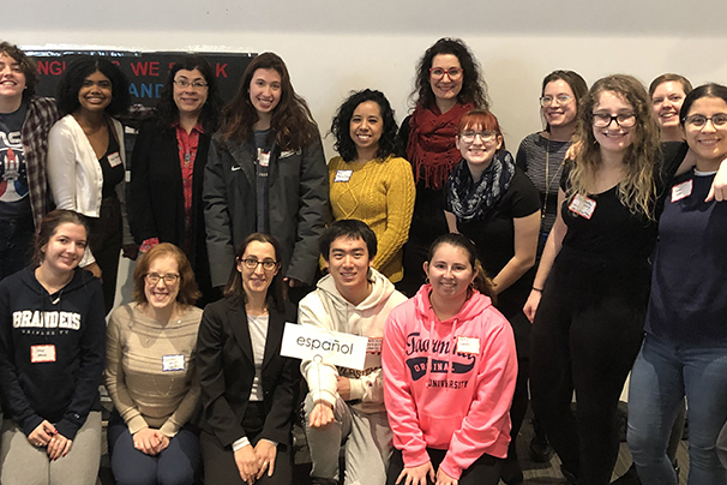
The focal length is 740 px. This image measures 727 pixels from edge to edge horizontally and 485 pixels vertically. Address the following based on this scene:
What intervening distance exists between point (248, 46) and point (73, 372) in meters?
1.95

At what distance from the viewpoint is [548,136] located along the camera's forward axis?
10.8 ft

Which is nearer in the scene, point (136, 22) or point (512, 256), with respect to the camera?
point (512, 256)

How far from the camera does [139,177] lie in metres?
3.36

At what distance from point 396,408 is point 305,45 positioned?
205 centimetres

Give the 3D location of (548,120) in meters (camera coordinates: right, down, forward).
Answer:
(0.80, -0.53, 3.27)

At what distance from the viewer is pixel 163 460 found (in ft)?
9.70

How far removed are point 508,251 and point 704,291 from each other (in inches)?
36.4

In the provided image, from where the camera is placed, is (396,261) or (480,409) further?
(396,261)

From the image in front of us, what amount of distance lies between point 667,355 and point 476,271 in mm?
733

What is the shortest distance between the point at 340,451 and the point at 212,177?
1.32m

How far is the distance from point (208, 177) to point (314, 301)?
0.77 metres

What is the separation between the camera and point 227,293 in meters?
3.04

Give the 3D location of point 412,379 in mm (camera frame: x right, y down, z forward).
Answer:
(184, 527, 2843)

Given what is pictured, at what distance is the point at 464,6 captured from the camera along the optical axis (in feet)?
12.5

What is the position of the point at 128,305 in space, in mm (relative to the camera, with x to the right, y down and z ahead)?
(-1030, 276, 3170)

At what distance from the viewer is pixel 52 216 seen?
2.93m

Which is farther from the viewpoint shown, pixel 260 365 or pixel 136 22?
pixel 136 22

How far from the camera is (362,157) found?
3.39 metres

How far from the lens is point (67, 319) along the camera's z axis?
116 inches

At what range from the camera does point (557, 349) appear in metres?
2.73
